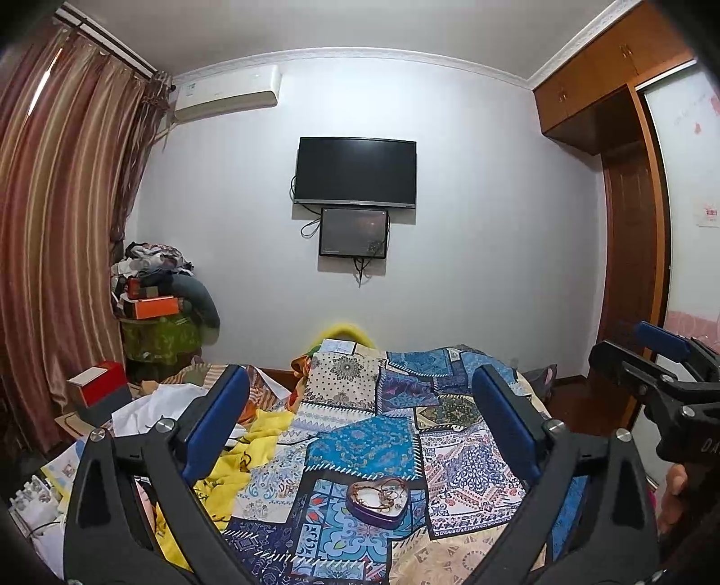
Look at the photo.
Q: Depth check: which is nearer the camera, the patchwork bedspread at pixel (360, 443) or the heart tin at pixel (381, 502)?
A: heart tin
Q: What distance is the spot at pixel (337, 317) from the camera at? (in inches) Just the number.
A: 68.6
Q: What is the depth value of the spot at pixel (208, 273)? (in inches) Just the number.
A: 66.7
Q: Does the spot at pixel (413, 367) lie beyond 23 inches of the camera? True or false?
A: True.
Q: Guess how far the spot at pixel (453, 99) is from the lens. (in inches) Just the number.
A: 61.7
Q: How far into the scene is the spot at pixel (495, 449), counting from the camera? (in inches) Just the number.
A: 17.0
